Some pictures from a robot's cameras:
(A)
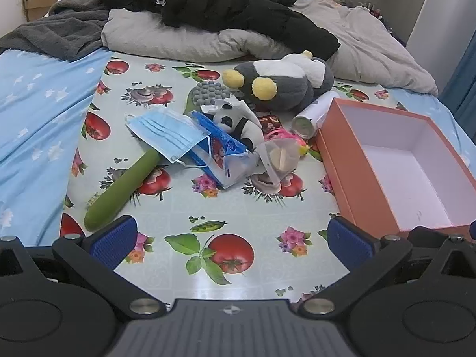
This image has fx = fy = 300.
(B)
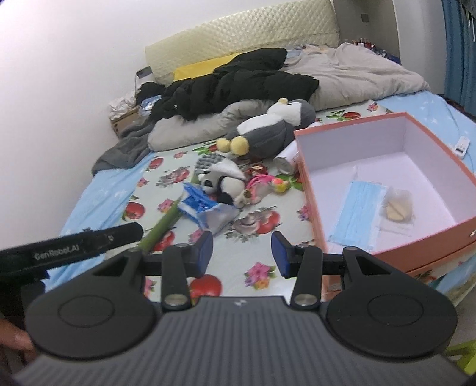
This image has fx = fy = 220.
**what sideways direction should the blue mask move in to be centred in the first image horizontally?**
right

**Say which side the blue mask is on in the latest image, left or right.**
right

